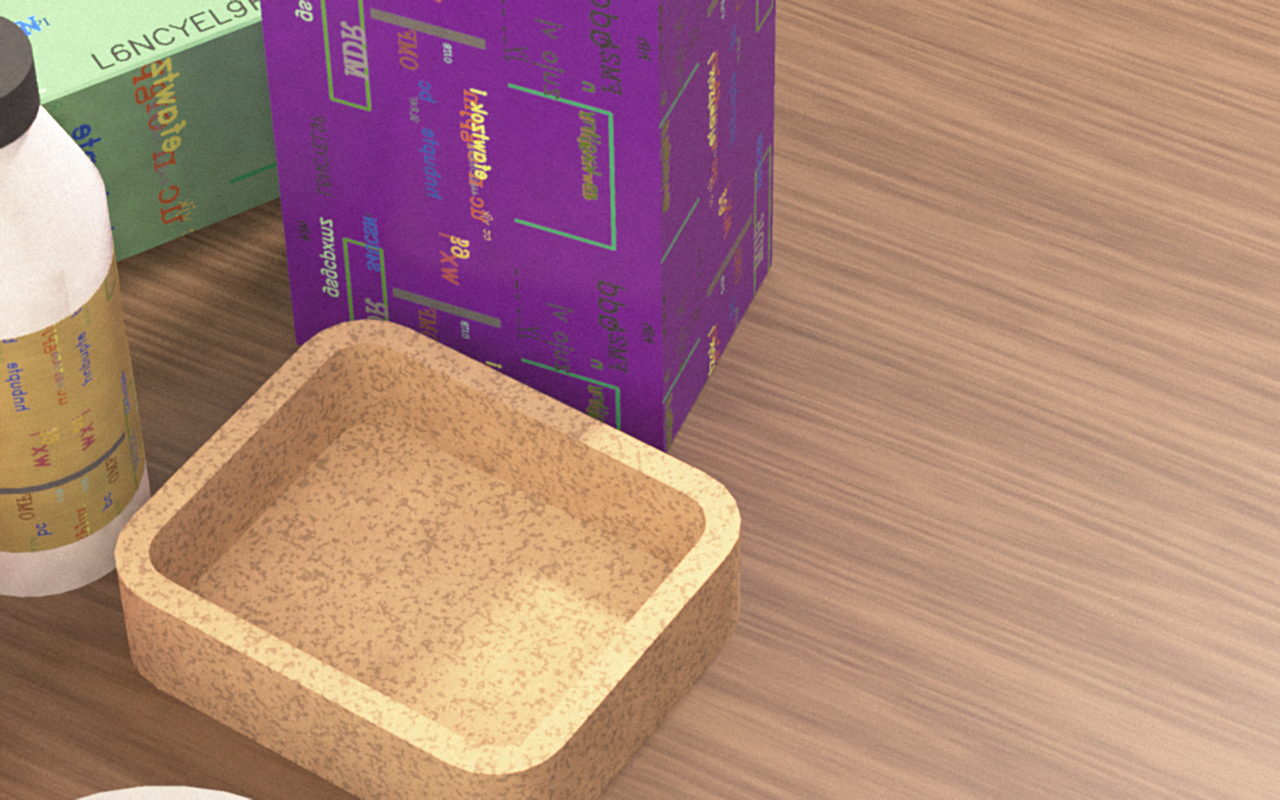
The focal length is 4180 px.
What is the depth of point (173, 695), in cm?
90.5
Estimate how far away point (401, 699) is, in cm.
90.0
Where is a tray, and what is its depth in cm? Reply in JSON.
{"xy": [430, 577], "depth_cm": 92.3}
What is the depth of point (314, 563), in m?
0.926
